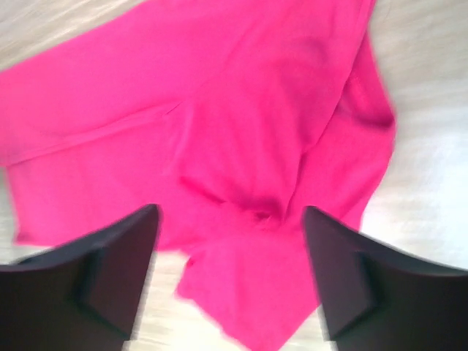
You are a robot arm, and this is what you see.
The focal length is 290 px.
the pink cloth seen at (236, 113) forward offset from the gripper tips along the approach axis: 152 mm
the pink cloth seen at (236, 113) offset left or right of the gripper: 4 mm right
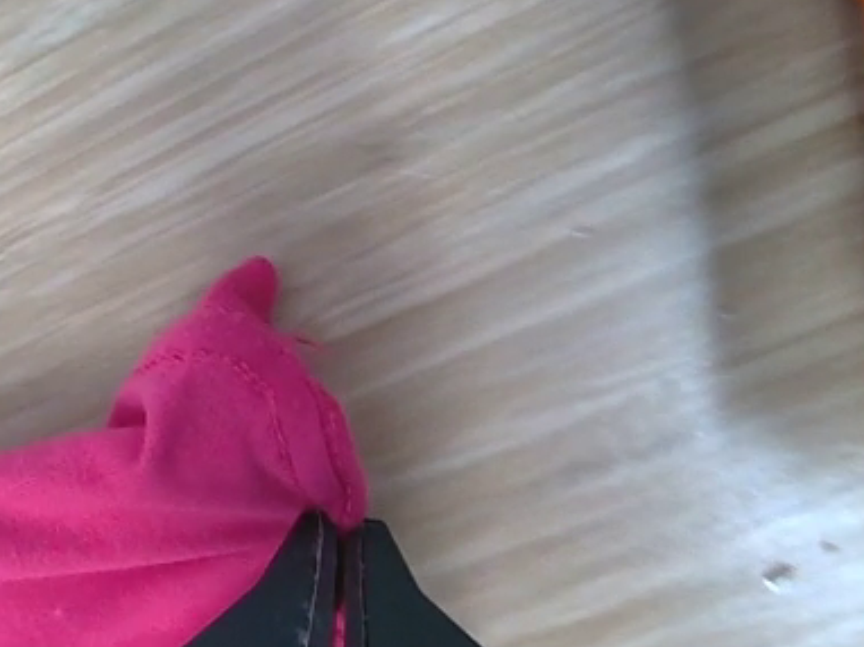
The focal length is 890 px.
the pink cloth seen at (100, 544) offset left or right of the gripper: 41 mm left
